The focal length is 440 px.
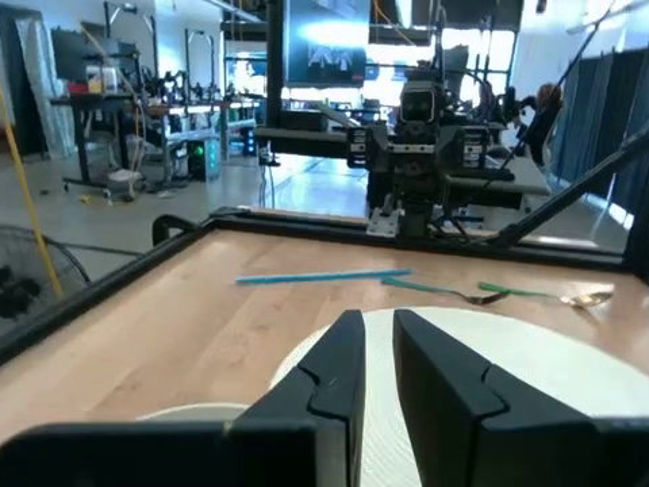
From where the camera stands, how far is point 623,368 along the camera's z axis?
1.416 feet

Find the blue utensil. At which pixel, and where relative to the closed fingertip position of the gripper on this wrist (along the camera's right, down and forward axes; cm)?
[318, 276], offset (-2.1, 2.7, 50.9)

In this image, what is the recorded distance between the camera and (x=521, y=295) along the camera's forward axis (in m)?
0.598

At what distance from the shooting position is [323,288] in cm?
59.1

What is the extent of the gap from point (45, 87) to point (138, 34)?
1.183 meters

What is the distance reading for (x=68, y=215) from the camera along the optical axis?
363.6 cm

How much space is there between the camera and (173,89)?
4.872 meters

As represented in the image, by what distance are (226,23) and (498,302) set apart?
528.1 centimetres

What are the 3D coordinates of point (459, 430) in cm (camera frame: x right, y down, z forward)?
(2.0, 2.8, 6.4)

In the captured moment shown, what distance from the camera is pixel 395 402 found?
372 mm

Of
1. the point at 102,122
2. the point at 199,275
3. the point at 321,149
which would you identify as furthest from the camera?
the point at 102,122

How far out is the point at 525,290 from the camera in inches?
24.35

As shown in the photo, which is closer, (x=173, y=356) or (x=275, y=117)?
(x=173, y=356)

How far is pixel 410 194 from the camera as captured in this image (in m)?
0.736

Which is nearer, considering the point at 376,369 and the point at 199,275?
the point at 376,369

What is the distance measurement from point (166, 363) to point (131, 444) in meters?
0.410

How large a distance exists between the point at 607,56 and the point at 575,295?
443.9cm

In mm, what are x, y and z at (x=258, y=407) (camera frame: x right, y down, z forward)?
(-9, 23, 62)
